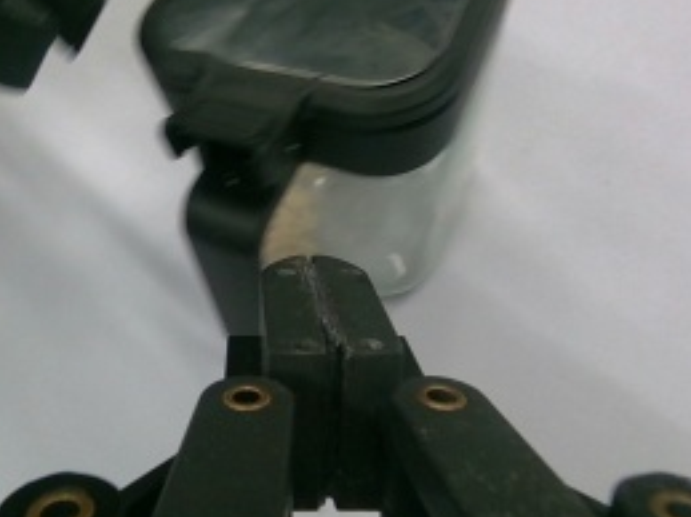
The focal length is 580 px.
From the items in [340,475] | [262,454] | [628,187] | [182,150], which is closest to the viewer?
[262,454]

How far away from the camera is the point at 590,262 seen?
18.6cm

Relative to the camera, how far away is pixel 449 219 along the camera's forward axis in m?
0.193

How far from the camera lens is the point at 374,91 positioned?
0.114 metres

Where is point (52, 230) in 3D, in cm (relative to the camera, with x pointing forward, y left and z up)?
(21.0, 11.2, 1.1)

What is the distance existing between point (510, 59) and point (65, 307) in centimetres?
18.8

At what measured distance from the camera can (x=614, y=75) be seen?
222 millimetres

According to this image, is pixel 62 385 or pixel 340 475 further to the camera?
pixel 62 385

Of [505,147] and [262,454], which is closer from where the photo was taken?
[262,454]

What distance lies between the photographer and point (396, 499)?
0.071 m

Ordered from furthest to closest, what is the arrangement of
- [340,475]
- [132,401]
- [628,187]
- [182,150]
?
[628,187] → [132,401] → [182,150] → [340,475]

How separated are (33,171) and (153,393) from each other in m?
0.115

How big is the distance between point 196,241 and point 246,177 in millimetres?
15

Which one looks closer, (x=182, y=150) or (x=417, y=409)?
(x=417, y=409)

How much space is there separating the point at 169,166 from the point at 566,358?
153 mm

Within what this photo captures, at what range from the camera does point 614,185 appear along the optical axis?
0.200 metres

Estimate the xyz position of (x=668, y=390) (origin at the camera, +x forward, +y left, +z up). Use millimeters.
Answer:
(166, -85, -35)

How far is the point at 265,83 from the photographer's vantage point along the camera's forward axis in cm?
11.6

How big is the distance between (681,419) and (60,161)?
229 mm

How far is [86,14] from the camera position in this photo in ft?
0.431

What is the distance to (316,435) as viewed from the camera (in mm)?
76

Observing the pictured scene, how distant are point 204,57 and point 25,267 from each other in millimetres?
129

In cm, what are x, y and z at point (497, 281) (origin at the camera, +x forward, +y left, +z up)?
(18.6, -4.6, -0.7)
